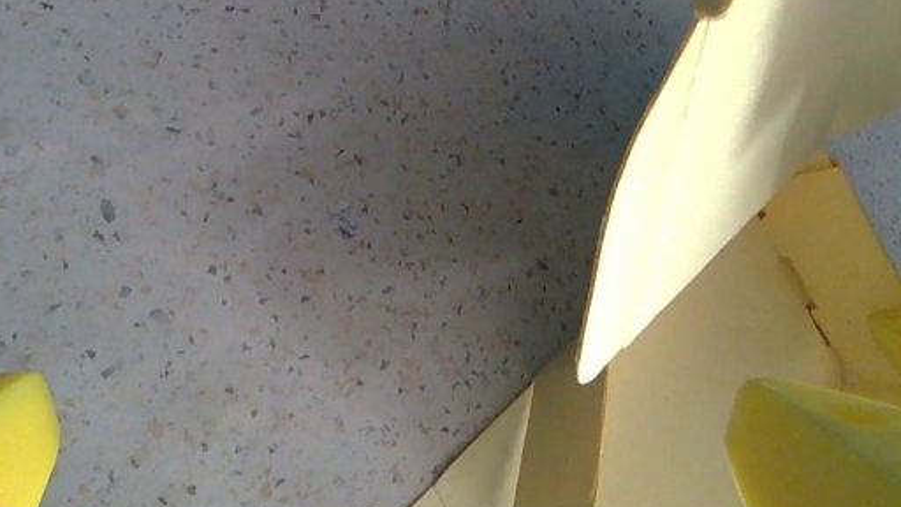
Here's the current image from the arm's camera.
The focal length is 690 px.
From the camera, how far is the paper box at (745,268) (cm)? 27.8 centimeters
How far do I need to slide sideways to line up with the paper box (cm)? 14.5 centimeters right
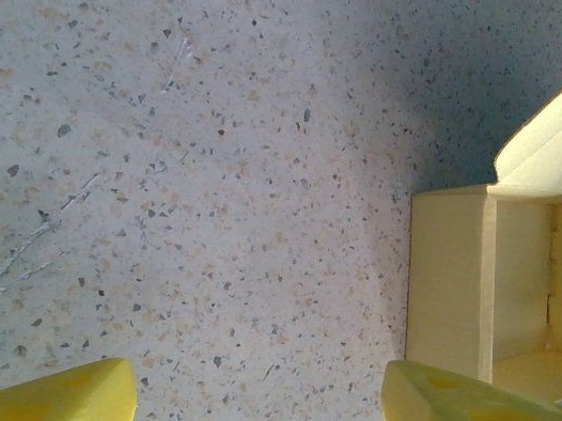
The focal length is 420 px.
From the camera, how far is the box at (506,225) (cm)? 24.8 centimeters
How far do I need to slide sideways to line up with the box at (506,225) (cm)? 14.9 centimeters right
